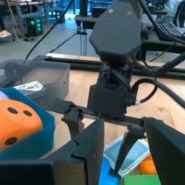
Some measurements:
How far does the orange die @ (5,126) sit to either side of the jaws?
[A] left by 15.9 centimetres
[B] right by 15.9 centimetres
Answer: [A] left by 15.9 centimetres
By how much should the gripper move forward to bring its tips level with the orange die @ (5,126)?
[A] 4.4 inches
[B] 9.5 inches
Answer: [A] 4.4 inches
